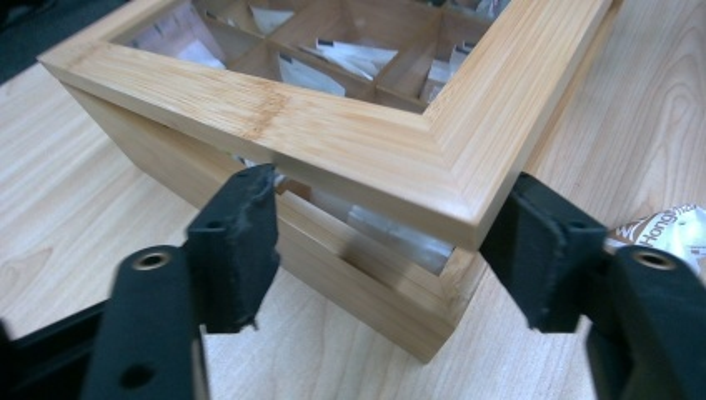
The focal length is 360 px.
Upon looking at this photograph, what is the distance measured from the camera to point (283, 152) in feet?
0.306

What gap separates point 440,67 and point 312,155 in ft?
0.495

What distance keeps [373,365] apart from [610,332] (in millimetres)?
129

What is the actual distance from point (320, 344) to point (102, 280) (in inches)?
5.24

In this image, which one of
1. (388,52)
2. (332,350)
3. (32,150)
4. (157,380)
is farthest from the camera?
(32,150)

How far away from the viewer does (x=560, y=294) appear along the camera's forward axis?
0.073 m

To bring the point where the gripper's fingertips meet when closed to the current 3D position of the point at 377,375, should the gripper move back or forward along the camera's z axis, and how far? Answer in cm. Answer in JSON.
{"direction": "forward", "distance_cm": 6.1}

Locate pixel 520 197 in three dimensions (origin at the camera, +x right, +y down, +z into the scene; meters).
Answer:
(0.038, -0.001, 0.082)

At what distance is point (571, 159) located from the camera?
9.18 inches

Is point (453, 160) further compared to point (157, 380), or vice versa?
point (453, 160)

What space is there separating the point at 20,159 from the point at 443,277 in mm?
313

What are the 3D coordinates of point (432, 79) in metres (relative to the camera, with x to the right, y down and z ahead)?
(0.046, -0.071, 0.212)

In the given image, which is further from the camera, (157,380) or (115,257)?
(115,257)

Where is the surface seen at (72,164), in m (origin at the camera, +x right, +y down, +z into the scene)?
(-0.201, -0.026, 0.256)

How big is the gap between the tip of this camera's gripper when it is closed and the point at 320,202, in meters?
0.037

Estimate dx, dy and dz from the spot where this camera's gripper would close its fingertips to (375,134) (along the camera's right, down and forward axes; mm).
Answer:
(-4, -19, -20)

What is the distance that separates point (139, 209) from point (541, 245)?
0.238 m

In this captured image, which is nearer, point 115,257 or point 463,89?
point 463,89

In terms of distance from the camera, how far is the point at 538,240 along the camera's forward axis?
0.075 meters

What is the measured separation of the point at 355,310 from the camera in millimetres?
177

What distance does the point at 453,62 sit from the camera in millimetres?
207

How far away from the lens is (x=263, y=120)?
102mm

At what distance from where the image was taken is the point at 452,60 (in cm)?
20.8

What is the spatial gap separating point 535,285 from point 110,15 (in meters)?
0.248

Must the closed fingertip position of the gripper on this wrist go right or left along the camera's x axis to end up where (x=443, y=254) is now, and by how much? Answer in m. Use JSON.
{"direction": "right", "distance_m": 0.022}

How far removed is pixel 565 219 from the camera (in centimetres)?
7.2

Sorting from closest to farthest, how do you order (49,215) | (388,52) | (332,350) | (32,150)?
(332,350) < (388,52) < (49,215) < (32,150)
